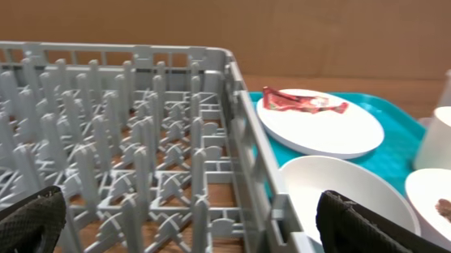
remaining stroke from the fingertips to the pale round bowl near column 315, row 174	166 mm
sideways offset of the red wrapper near column 281, row 101 from fingertips	152 mm to the right
the pale round bowl near column 315, row 174 L-R distance from jaws	141 mm to the right
tool tip to the red wrapper near column 281, row 101 along axis	342 mm
